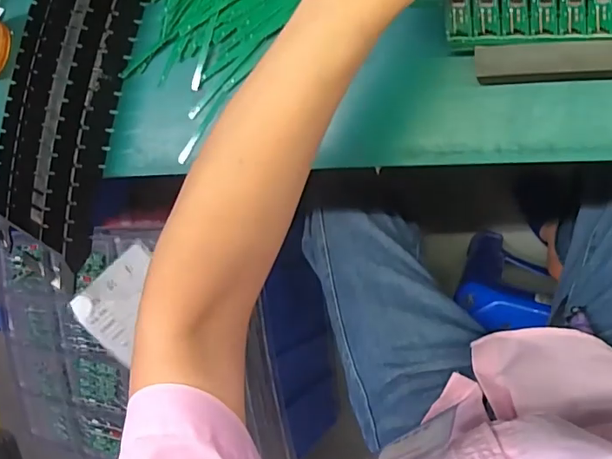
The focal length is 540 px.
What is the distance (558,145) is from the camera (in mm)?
293

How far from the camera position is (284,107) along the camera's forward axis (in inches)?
9.77

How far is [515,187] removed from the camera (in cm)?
99.7

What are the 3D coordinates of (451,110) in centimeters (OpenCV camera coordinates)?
(9.0, -7.5, 32.0)

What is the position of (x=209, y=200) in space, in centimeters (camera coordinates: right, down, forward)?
(-4.8, -1.3, 25.9)

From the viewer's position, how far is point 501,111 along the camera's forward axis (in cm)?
30.4

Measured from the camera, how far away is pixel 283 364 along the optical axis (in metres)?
0.827

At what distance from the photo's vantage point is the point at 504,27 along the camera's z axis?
0.274 m

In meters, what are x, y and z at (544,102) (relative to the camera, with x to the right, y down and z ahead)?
(0.142, -0.077, 0.292)

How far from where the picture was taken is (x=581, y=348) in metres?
0.433

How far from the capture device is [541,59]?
0.272 metres

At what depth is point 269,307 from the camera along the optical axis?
0.805 m

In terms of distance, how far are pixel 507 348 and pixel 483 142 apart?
0.238 meters
